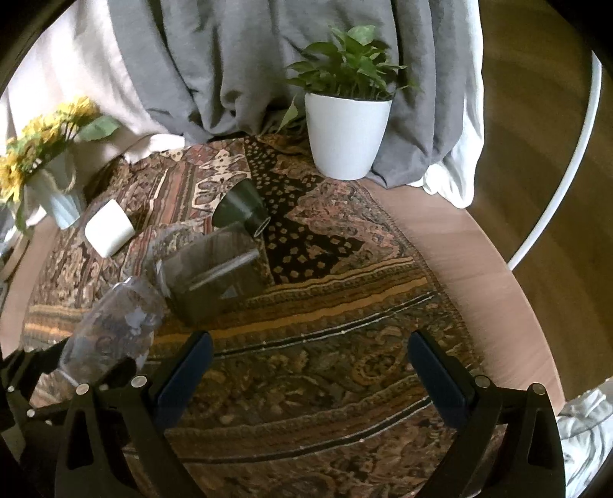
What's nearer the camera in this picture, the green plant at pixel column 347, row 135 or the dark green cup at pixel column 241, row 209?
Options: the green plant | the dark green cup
the dark green cup

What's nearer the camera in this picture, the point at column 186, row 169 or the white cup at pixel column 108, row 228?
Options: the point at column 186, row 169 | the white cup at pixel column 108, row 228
the white cup at pixel column 108, row 228

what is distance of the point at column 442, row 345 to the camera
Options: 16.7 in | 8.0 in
8.0 in

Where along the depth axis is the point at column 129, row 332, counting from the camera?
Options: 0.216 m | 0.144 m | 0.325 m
0.144 m

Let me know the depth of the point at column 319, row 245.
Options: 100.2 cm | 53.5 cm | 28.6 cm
28.6 cm

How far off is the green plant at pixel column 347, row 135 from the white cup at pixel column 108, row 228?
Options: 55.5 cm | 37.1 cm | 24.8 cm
37.1 cm

